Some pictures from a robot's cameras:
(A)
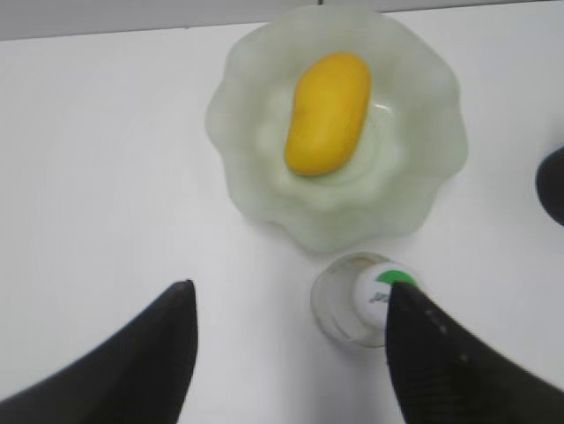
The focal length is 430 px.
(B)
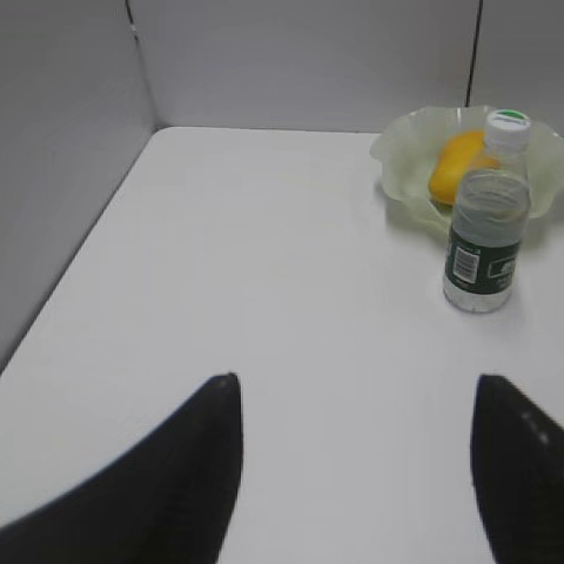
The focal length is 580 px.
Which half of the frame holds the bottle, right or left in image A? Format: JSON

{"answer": "right"}

